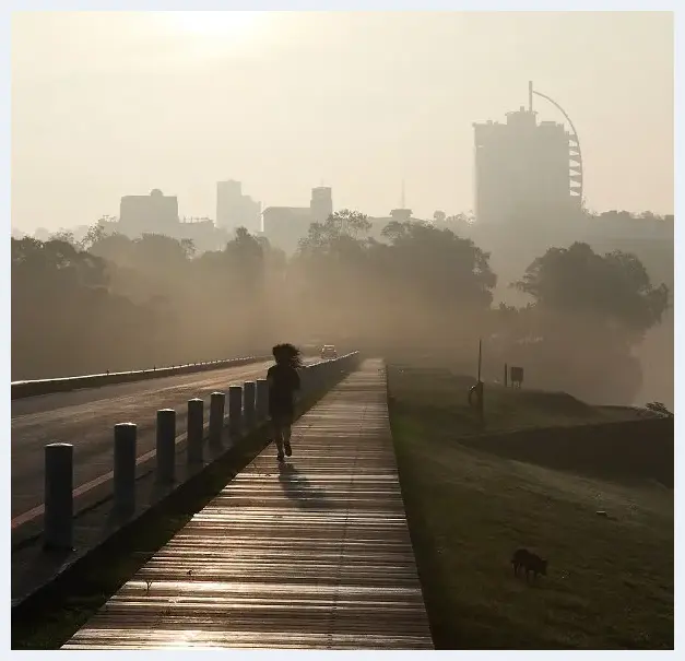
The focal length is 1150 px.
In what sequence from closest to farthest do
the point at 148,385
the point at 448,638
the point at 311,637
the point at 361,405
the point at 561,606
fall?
the point at 311,637, the point at 448,638, the point at 561,606, the point at 361,405, the point at 148,385

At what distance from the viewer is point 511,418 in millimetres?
45031

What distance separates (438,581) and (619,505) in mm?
16637

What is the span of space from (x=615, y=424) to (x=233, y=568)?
1681 inches

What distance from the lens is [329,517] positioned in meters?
12.9

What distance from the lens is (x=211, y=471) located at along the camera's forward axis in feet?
57.8

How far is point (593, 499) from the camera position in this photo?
1073 inches

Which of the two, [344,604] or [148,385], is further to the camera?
[148,385]

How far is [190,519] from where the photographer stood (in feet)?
42.9

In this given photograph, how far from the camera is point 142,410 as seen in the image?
32.5 metres

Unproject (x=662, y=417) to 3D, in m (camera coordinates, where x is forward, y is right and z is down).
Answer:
(57.16, 15.88, 4.34)

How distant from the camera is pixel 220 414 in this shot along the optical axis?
2080 cm

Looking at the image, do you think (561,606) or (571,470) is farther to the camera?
(571,470)

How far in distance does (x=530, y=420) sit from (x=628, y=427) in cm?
766

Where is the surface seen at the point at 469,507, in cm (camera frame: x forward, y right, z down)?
(1878, 207, 289)

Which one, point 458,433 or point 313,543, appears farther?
point 458,433

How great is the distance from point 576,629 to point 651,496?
26885 mm

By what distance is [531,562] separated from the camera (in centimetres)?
1351

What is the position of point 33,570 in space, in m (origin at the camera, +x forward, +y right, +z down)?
(10.08, -2.71, 2.10)

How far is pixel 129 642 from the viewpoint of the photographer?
793 cm

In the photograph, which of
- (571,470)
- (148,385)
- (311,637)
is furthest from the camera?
(148,385)

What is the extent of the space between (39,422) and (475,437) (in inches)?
561

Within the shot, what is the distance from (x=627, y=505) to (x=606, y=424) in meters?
21.1
